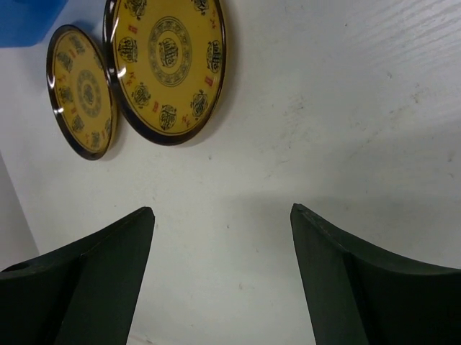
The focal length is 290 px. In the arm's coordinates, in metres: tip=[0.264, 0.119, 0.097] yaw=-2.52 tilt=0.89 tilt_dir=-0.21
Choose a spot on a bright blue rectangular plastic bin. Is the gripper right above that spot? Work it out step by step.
Bright blue rectangular plastic bin: pixel (26, 19)
Spot straight below the gripper: (290, 180)
Error right in the picture ~ -0.310 m
Error up in the picture ~ 0.146 m
Picture right, in the arm's axes = (cos(yaw), sin(yaw)) = (cos(-2.52), sin(-2.52)) = (-0.813, -0.582)
Picture up, in the arm's axes = (-sin(yaw), cos(yaw)) = (0.582, -0.813)
Move = error right * picture right + error up * picture up = -0.310 * (-0.813, -0.582) + 0.146 * (0.582, -0.813) = (0.337, 0.062) m
Goal = tip + move = (0.264, 0.119) + (0.337, 0.062) = (0.601, 0.181) m
Length of the move = sqrt(0.337**2 + 0.062**2) = 0.343 m
Lined up (within 0.02 m)? 0.343 >= 0.02, so no
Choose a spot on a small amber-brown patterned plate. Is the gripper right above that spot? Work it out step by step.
Small amber-brown patterned plate: pixel (83, 104)
Spot straight below the gripper: (290, 180)
Error right in the picture ~ -0.279 m
Error up in the picture ~ 0.052 m
Picture right, in the arm's axes = (cos(yaw), sin(yaw)) = (cos(-2.52), sin(-2.52)) = (-0.813, -0.582)
Picture up, in the arm's axes = (-sin(yaw), cos(yaw)) = (0.582, -0.813)
Move = error right * picture right + error up * picture up = -0.279 * (-0.813, -0.582) + 0.052 * (0.582, -0.813) = (0.257, 0.120) m
Goal = tip + move = (0.264, 0.119) + (0.257, 0.120) = (0.521, 0.239) m
Length of the move = sqrt(0.257**2 + 0.120**2) = 0.284 m
Lined up (within 0.02 m)? 0.284 >= 0.02, so no
